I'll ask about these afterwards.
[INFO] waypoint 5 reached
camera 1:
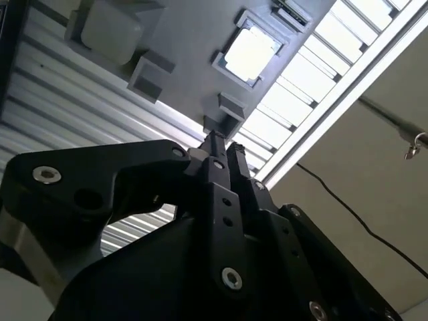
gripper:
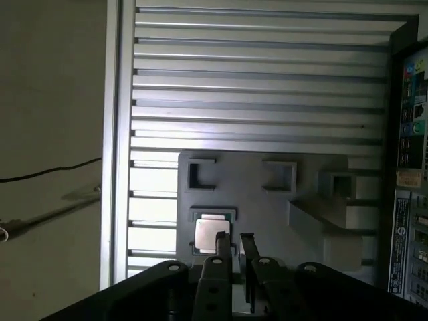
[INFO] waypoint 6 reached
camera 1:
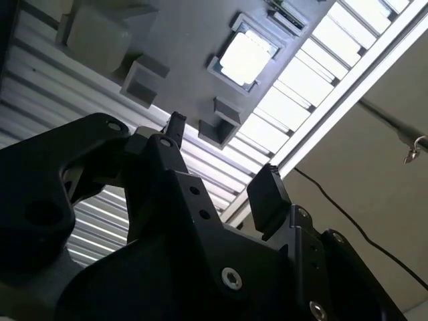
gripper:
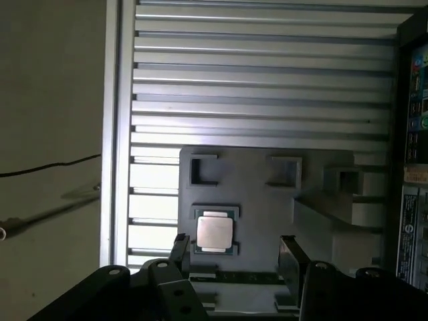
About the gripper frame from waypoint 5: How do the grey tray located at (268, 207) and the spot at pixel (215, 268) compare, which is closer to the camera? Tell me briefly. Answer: The spot at pixel (215, 268) is nearer the lens.
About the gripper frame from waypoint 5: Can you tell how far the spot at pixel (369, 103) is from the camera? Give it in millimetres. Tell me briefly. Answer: Estimated at 337 millimeters.
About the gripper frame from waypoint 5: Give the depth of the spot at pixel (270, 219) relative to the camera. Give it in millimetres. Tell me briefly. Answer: 338 millimeters.
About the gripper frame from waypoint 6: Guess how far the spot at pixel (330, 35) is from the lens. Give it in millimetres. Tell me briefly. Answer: The camera is 326 millimeters from the spot at pixel (330, 35).
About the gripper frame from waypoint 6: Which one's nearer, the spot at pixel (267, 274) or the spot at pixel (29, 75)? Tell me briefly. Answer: The spot at pixel (267, 274) is closer.
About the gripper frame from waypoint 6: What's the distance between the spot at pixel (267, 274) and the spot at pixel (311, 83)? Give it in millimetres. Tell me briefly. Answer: Estimated: 244 millimeters.
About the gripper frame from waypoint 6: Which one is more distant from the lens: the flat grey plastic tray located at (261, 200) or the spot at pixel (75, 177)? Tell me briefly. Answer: the spot at pixel (75, 177)
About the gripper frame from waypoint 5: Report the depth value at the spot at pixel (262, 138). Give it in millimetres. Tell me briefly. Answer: Approximately 342 millimeters.
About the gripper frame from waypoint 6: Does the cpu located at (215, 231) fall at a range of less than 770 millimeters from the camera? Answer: yes
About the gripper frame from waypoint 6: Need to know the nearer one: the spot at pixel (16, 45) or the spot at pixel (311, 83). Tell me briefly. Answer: Going with the spot at pixel (311, 83).
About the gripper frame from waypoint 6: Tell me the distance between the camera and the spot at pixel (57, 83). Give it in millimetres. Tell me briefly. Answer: I'd estimate 1163 millimeters.
